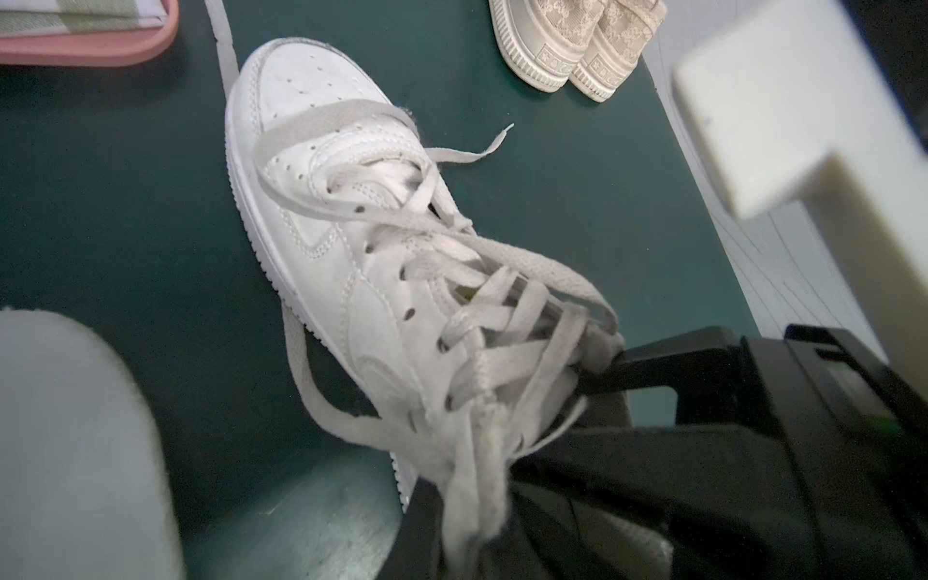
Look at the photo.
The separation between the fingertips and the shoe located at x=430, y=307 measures 0.046m.
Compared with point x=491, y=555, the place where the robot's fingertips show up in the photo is higher.
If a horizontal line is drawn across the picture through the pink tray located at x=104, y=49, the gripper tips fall below it.
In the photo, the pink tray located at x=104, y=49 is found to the left of the gripper.
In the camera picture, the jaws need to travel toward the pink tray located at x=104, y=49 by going up.
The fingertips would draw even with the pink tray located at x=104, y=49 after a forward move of 0.093m.
